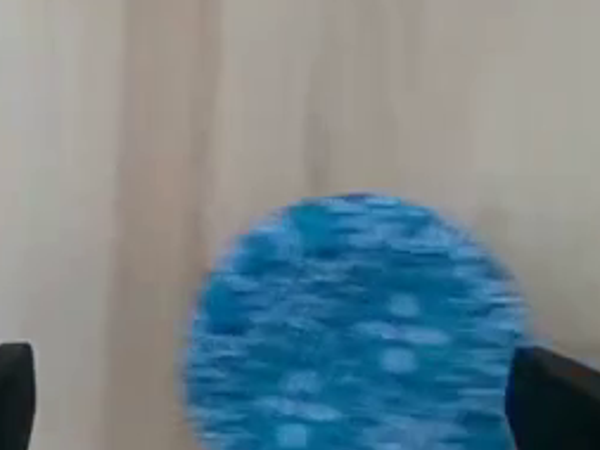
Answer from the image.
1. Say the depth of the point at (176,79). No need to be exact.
around 18 cm
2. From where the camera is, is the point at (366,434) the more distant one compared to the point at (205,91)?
no
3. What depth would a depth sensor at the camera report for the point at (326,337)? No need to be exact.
around 13 cm
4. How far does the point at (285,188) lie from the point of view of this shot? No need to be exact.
around 17 cm
